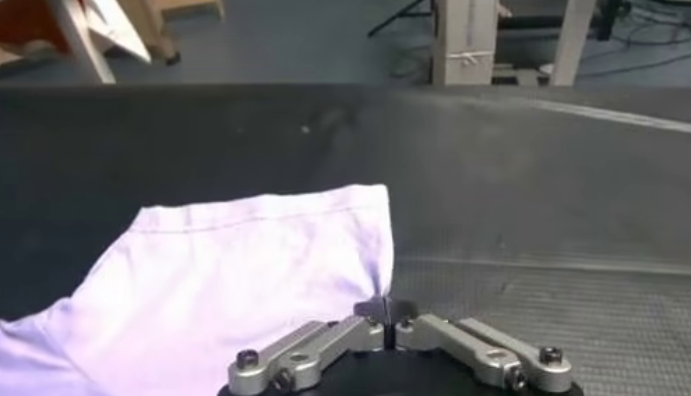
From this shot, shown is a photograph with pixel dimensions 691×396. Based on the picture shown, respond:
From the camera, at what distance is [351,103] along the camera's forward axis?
349 millimetres

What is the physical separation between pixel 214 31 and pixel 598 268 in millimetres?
2448

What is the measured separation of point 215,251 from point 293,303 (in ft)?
0.173

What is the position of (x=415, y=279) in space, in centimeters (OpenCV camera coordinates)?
(3.6, 4.2, 23.3)

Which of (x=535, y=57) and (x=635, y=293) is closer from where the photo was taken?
(x=635, y=293)

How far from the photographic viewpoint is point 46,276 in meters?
0.261

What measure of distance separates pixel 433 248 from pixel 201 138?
19.1cm

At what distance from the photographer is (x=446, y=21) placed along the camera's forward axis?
1.007 meters

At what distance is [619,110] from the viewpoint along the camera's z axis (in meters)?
0.310

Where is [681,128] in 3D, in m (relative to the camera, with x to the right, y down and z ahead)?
(0.220, -0.045, 0.290)

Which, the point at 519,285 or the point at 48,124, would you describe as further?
the point at 48,124

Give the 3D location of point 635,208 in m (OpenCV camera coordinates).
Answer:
(0.162, 0.006, 0.250)

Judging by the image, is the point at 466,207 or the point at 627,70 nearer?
the point at 466,207

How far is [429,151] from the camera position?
0.301 m

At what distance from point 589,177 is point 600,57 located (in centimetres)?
184.8

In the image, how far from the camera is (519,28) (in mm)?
2007

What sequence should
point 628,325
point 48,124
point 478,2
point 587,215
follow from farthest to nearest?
point 478,2 → point 48,124 → point 587,215 → point 628,325

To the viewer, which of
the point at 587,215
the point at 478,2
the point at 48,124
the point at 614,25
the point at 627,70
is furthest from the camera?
the point at 614,25

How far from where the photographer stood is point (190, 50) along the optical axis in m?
2.233

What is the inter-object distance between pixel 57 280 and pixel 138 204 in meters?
0.063

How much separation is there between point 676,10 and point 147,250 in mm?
2528

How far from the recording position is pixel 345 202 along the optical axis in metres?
0.272

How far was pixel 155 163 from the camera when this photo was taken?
0.322 m
